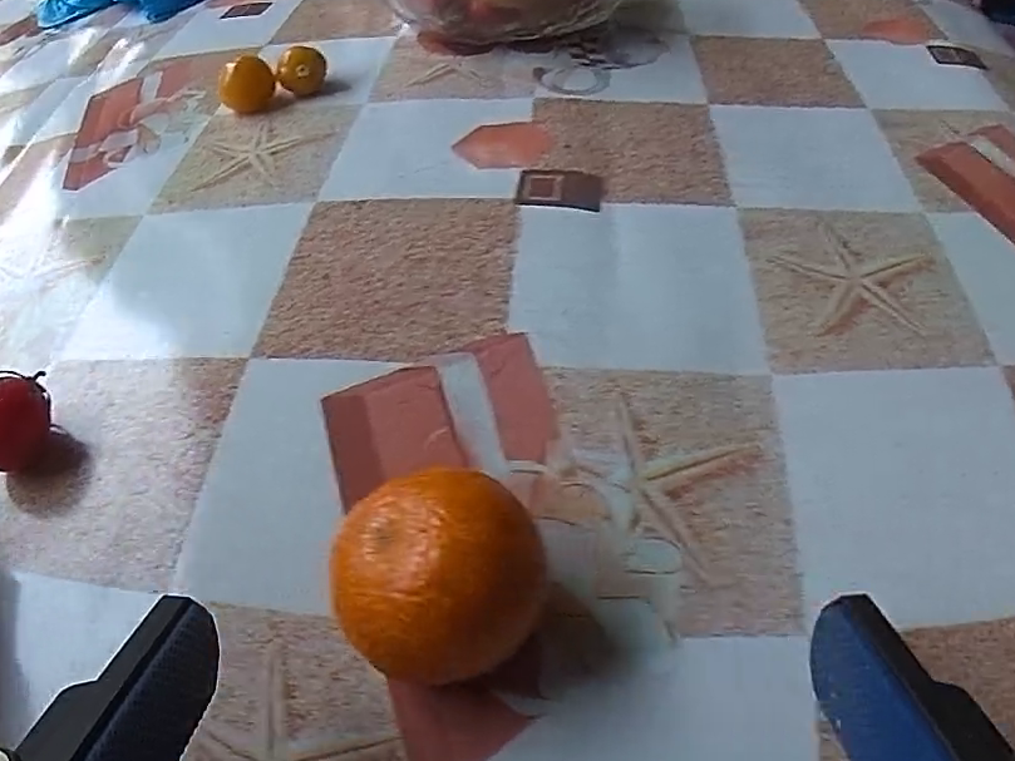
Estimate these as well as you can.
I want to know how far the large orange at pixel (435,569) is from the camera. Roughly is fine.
11 cm

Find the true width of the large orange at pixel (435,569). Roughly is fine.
3 cm

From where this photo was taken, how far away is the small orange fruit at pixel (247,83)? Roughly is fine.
26 cm

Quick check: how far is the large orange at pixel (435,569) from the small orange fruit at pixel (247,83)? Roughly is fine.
23 cm

